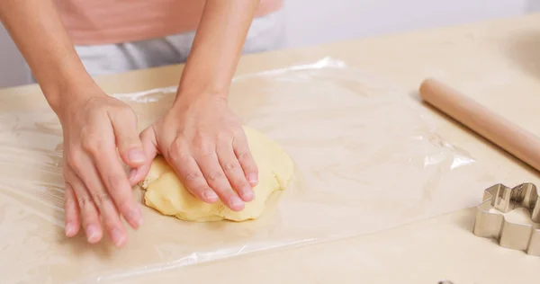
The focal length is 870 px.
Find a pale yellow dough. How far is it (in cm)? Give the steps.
Position in the image: (202, 211)
Edge pixels: (146, 204), (292, 168)
Apparent size = √((292 - 146)² + (204 - 168)²) = 150 px
Real size ≈ 17.0 cm
Distance = focal length · real size / apparent size = 870 · 17.0 / 150 = 98.6 cm
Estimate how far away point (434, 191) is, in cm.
100.9
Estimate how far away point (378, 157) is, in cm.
106.8
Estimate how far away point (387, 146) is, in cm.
109.0
